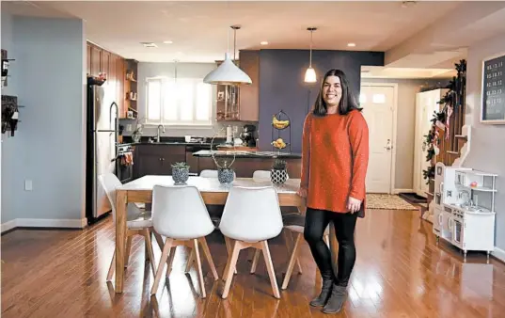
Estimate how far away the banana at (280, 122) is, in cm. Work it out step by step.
Edges: (271, 122), (289, 122)
True size ≈ 21.5 cm
Size in the image = 289 - 271 = 18 px
Focal length ≈ 510 px
Depth = focal length * true size / size in the image = 510 * 21.5 / 18 = 609.2 cm
